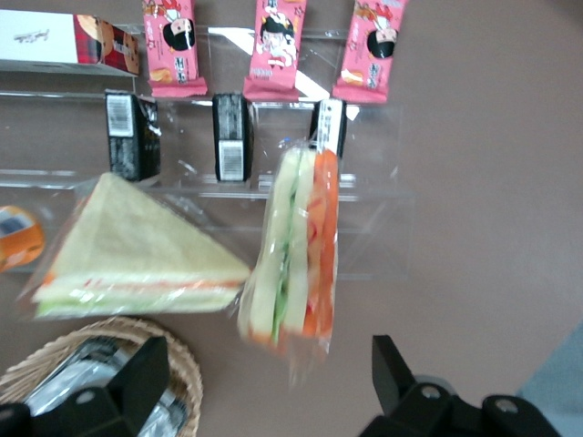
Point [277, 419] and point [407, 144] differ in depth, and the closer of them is point [407, 144].
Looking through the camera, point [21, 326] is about 0.480 m away.
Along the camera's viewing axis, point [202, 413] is 0.514 m out.
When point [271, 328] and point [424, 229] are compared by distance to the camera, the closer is point [271, 328].
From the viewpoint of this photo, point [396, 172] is 0.445 m away.
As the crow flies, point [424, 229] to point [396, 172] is 0.086 m.
